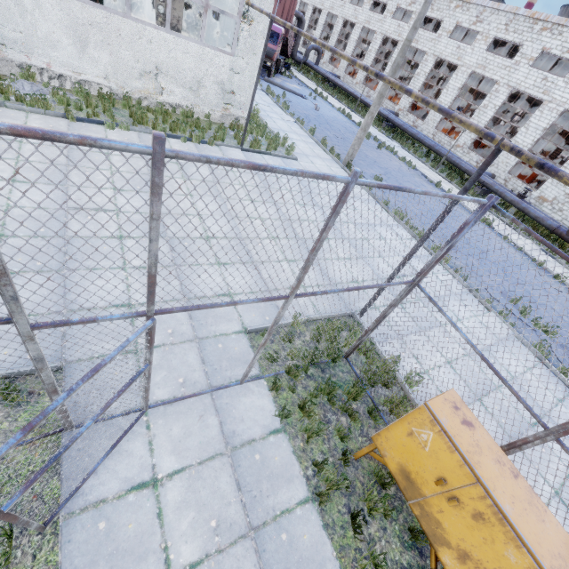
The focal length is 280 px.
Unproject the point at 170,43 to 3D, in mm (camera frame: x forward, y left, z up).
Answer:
(11016, 4423, 9346)

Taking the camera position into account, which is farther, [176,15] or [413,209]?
[413,209]

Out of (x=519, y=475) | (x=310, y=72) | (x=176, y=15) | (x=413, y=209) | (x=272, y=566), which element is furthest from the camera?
(x=310, y=72)

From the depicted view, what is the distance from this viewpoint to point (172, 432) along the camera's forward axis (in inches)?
164

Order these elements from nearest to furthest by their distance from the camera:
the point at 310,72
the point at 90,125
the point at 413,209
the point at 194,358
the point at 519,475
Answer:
the point at 519,475, the point at 194,358, the point at 90,125, the point at 413,209, the point at 310,72

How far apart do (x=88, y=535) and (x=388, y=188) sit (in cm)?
495

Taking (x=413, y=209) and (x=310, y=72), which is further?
(x=310, y=72)

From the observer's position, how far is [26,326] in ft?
7.03

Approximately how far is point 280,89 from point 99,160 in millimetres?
22165

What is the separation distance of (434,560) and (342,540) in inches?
46.0

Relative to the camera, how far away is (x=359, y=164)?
677 inches

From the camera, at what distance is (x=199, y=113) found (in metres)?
13.2

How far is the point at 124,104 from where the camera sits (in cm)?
1114

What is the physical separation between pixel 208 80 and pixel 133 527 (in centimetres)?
1493

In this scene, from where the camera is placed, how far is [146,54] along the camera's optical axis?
36.0 ft

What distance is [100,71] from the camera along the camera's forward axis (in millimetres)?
10805

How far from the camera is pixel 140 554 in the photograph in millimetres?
3242

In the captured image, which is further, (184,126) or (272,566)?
(184,126)

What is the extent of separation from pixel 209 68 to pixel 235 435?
46.2ft

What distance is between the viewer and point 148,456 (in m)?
3.88

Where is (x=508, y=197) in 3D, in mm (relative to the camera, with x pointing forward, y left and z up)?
(20984, -16492, 6394)

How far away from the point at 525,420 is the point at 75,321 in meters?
9.32

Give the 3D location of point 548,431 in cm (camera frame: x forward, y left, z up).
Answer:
(336, -311, -174)
